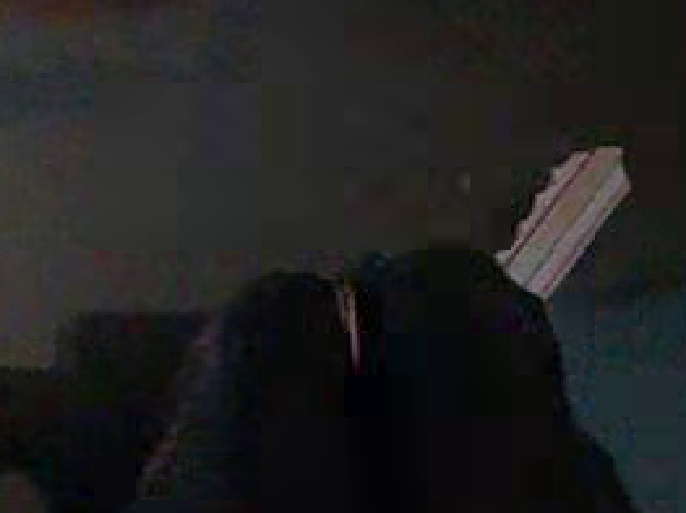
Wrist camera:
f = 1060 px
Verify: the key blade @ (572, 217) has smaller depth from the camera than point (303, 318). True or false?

false

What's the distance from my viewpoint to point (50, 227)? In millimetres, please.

115 mm

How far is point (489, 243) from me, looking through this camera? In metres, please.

0.124 m

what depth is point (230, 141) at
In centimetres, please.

12.0 cm

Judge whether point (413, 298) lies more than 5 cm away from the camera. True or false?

true

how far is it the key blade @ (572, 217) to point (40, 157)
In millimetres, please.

62 mm

